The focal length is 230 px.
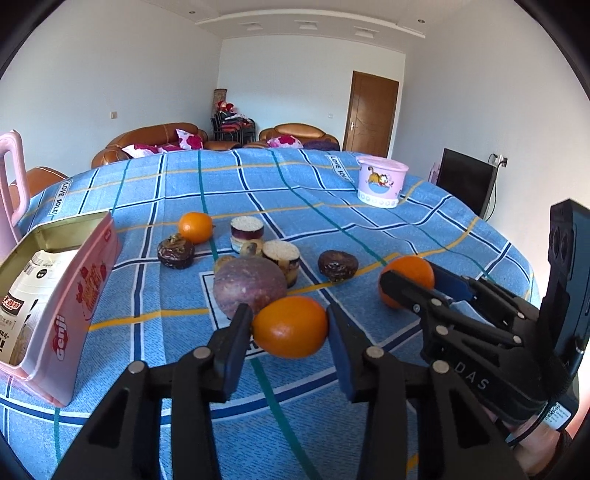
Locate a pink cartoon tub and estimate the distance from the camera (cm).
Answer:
[381, 181], 36.4 cm

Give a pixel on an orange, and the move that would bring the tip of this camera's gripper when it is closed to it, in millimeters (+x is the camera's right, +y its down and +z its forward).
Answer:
(290, 327), offset (1, 0, -29)

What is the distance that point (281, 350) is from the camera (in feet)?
0.33

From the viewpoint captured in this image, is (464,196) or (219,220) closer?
(219,220)

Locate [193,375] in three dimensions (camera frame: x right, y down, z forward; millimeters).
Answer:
(-32, 41, 63)

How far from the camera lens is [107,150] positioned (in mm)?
1609

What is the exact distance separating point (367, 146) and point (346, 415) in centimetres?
444.8

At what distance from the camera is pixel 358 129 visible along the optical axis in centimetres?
360.1

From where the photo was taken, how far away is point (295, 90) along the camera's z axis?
11.028 ft

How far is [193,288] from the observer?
0.572ft

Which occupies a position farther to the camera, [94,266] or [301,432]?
[94,266]

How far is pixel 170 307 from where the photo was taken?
15.1 centimetres

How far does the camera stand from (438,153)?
233.3cm

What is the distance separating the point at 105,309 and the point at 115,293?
0.067 ft

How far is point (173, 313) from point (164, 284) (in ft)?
0.12

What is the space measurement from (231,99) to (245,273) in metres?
4.70

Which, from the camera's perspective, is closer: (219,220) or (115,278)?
(115,278)

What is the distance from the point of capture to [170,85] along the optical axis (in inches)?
91.00

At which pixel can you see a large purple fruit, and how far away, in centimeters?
(249, 286), 12.9 centimeters

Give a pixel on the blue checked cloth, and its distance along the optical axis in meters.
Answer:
(258, 192), 0.367 meters

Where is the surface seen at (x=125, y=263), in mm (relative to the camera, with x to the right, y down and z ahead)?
(-166, 11, 187)

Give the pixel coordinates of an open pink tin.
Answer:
[59, 295]
